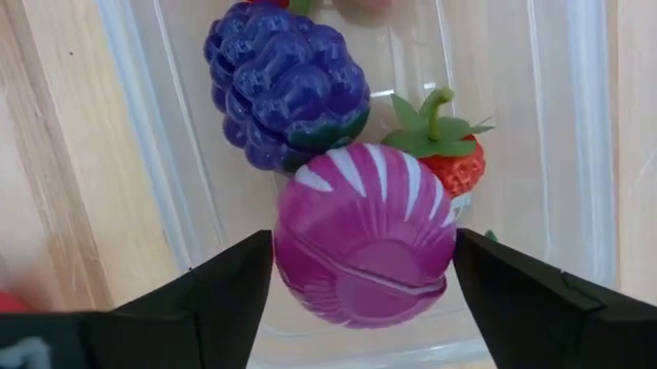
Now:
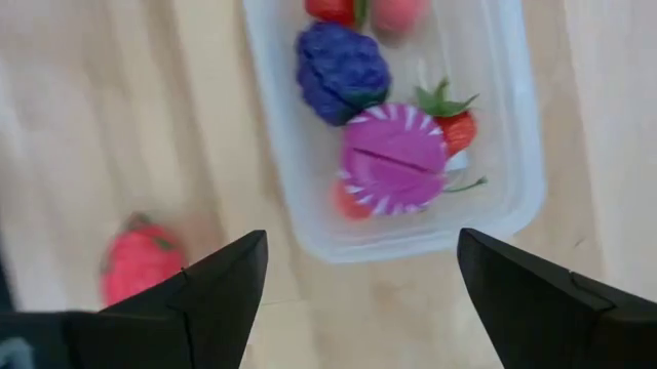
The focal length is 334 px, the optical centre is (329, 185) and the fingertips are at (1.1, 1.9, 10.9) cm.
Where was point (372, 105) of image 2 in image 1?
[339, 145]
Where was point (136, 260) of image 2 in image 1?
out of view
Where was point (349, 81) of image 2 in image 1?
[300, 109]
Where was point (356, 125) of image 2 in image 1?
[312, 194]
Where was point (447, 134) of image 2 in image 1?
[445, 179]
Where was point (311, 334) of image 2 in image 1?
out of view
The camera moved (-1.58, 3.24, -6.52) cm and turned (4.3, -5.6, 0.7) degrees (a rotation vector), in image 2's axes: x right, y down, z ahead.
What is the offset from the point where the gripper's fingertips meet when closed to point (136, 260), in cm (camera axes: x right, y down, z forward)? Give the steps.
Match in image 1: out of view, so can't triangulate
Estimated depth ≈ 20.2 cm
Right of the camera ≈ -11.9 cm
Down from the camera ≈ 4.6 cm
Offset = (right, down, depth) − fingertips = (-11.9, 4.6, 20.2) − (1.1, 1.9, 10.9) = (-13.0, 2.7, 9.3) cm
Would the fingertips close on that exact spot? no
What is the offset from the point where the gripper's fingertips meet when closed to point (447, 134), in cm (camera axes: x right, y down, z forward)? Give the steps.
Match in image 1: (445, 179)
Lens distortion: small
Without the rotation = (445, 179) rotated by (-4.3, 5.6, -0.7) degrees = (483, 203)
Parallax in y = 203 − 134 = 69 px
Pixels from centre = 203 − 185 = 18 px
Depth = (focal length × move down − pixels from centre × move ahead) / parallax = (334 × 3.24 − 18 × (-6.52)) / 69 = (1082.16 − (-117.36)) / 69 = 1199.52 / 69 = 17.4 cm
Right of the camera = (x − centre x) × depth / focal length = (447 − 329) × 17.4 / 334 = 6.1 cm
Down from the camera = (y − centre y) × depth / focal length = (134 − 185) × 17.4 / 334 = -2.7 cm
Offset = (right, down, depth) − fingertips = (6.1, -2.7, 17.4) − (1.1, 1.9, 10.9) = (5.0, -4.6, 6.5) cm
Would the fingertips close on that exact spot? no
